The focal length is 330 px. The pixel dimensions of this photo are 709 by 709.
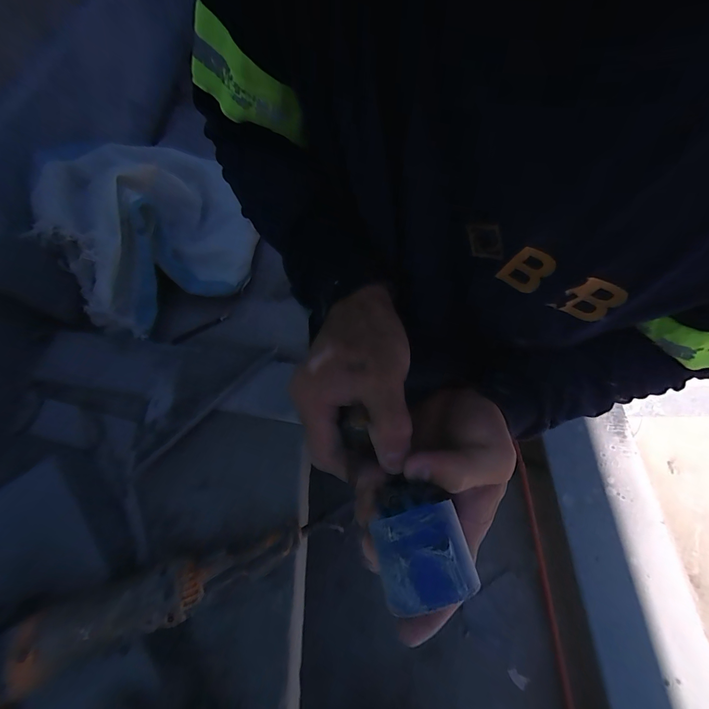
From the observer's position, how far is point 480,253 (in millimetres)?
200

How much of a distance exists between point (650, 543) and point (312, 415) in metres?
1.144

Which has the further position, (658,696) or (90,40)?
(658,696)

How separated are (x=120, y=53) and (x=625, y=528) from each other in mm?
1662

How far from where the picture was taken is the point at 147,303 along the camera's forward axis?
54.9 cm

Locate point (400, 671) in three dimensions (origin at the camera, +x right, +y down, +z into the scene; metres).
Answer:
(0.135, 0.932, 0.967)

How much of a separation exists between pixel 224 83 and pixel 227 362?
388mm

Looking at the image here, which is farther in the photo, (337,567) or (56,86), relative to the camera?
(337,567)

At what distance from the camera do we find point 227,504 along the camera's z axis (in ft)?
1.573

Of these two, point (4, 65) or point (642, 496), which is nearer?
point (4, 65)

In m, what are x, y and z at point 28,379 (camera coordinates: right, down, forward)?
(-0.535, 0.041, 0.556)

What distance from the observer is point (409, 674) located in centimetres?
97.1

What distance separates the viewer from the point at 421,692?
94.2cm

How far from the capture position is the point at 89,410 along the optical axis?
521 mm

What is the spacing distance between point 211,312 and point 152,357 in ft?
0.400

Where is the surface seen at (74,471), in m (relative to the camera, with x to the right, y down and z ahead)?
(-0.410, 0.172, 0.495)

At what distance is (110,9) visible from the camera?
2.230 feet

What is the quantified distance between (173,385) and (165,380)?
0.053ft

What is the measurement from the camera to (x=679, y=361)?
250 mm

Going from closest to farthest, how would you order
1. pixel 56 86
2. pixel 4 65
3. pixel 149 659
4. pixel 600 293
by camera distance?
pixel 600 293, pixel 149 659, pixel 4 65, pixel 56 86

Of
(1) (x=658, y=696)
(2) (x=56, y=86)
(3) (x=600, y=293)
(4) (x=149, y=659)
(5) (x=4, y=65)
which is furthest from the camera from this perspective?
(1) (x=658, y=696)

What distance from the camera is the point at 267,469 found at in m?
0.499

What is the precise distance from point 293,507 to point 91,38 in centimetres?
92.0
